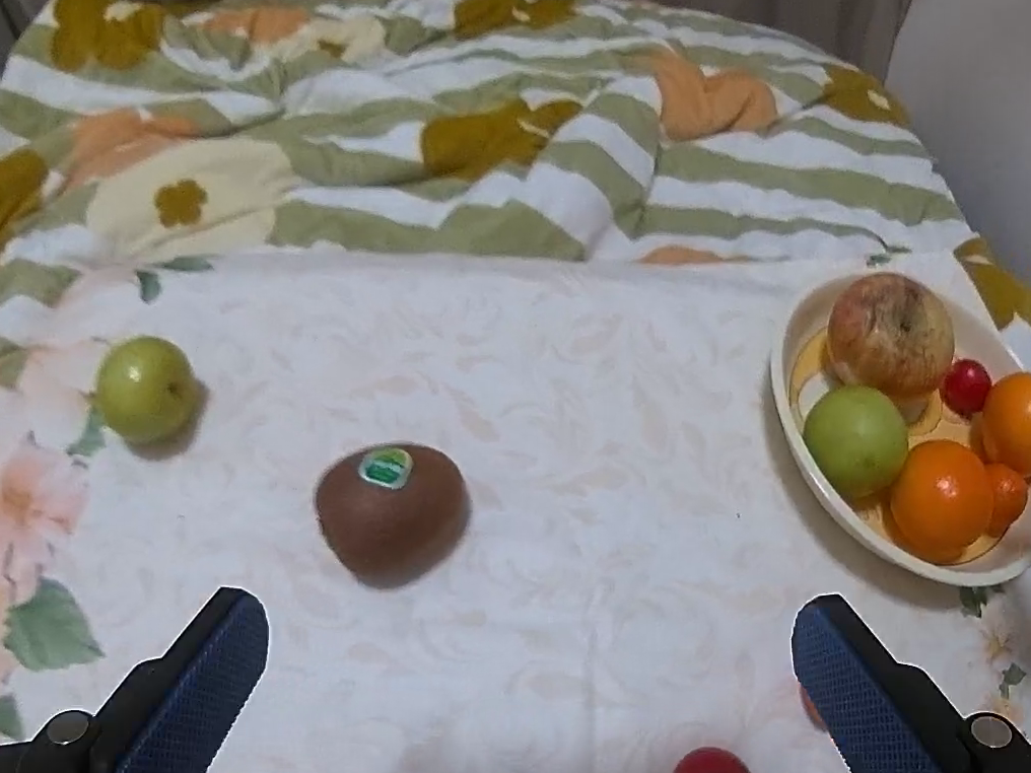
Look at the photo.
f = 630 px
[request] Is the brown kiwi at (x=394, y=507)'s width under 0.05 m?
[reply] no
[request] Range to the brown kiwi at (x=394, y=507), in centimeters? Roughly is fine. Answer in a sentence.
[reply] From the lens, the brown kiwi at (x=394, y=507) is about 24 cm away.
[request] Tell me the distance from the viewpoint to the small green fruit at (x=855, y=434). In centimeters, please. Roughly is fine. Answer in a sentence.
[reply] The distance between the lens and the small green fruit at (x=855, y=434) is 25 cm.
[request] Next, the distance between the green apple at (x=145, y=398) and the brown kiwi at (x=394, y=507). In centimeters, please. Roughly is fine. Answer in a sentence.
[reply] The segment joining the green apple at (x=145, y=398) and the brown kiwi at (x=394, y=507) has a length of 14 cm.
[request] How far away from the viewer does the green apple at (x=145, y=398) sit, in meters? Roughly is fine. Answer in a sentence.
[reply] The range from the camera to the green apple at (x=145, y=398) is 0.26 m.
